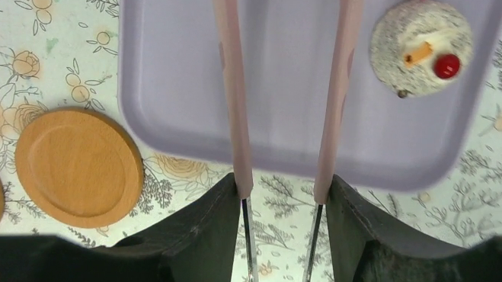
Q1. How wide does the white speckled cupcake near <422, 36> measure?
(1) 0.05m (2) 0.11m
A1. (1) 0.05m

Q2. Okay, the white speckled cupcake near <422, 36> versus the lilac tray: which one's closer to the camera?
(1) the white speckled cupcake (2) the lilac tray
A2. (1) the white speckled cupcake

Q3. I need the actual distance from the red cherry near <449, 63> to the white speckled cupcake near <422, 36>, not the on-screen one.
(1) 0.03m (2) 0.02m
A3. (2) 0.02m

